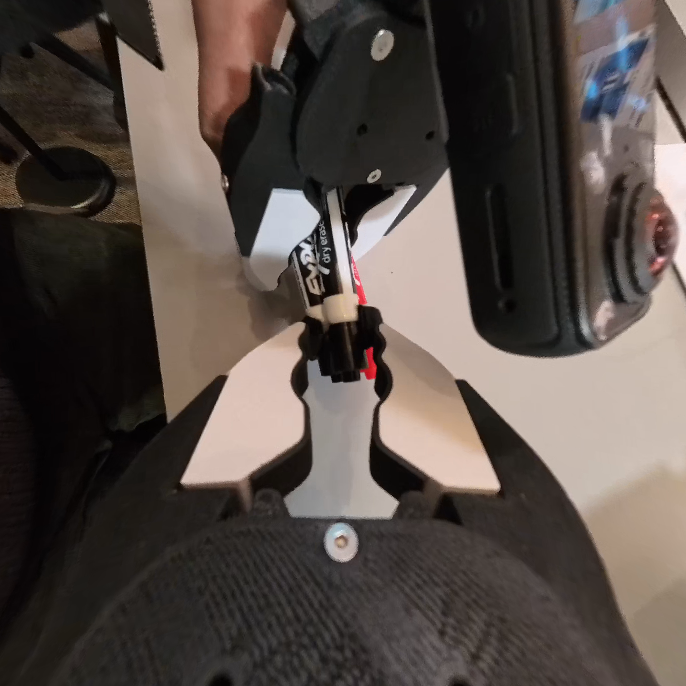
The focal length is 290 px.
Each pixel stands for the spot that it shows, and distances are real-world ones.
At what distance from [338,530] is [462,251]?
0.06 meters

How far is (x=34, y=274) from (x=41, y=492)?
16.6 cm

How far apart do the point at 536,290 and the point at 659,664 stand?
323mm

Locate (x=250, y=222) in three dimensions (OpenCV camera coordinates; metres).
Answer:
(-0.036, -0.047, 0.114)

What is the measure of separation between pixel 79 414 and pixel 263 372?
0.762ft

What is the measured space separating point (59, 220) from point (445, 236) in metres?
0.35

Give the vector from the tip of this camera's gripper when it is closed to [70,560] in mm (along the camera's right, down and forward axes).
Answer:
(-191, 159, 56)

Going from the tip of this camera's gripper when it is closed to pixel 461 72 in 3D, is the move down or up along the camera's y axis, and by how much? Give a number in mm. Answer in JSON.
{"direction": "up", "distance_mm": 44}

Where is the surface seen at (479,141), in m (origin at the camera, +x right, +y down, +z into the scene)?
(0.026, -0.038, 0.055)

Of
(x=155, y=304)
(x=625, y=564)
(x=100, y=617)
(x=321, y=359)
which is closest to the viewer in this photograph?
(x=100, y=617)

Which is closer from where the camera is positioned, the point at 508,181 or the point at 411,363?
the point at 508,181

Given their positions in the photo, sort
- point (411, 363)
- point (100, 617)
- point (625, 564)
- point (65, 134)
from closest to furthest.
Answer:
1. point (100, 617)
2. point (411, 363)
3. point (625, 564)
4. point (65, 134)

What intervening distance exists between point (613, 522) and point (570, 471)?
4.7 centimetres

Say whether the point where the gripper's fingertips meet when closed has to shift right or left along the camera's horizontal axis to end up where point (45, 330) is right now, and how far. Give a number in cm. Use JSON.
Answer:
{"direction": "left", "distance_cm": 23.4}

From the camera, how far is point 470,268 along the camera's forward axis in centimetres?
6.4

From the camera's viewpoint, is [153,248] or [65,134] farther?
[65,134]

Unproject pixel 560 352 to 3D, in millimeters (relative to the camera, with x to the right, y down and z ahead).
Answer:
(43, 2, 56)

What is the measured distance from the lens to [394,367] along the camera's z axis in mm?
100

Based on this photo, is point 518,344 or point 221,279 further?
point 221,279

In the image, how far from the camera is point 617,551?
0.686ft

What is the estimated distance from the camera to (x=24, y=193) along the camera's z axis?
0.83 m

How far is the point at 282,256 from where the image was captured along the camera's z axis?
145mm

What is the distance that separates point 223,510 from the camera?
5.9cm

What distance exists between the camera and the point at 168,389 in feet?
0.58

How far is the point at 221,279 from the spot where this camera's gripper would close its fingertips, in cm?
10.5

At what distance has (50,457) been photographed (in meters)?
0.21

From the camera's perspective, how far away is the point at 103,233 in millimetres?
275
